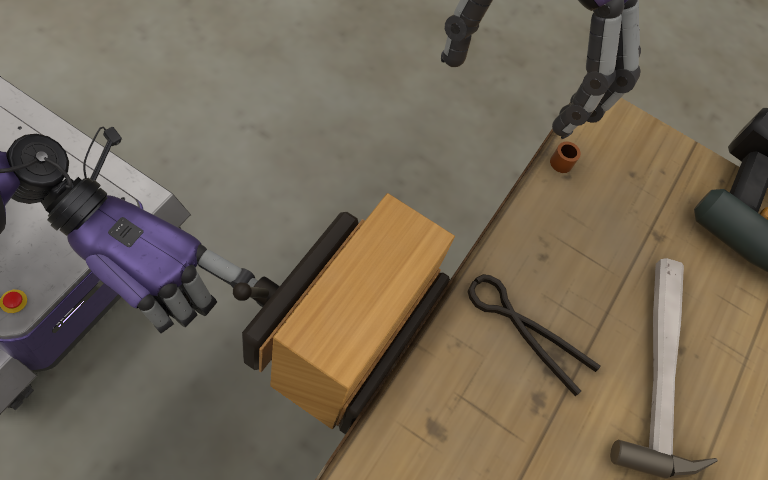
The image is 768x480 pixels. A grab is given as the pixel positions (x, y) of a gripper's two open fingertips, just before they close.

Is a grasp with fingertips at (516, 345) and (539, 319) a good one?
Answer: Yes

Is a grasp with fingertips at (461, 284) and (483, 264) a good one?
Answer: No

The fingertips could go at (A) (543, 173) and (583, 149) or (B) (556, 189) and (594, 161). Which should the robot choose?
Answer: A

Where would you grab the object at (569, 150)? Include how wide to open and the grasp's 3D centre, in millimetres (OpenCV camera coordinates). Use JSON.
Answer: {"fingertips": [[546, 150], [579, 171]], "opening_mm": 54, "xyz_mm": [254, -113, 1044]}

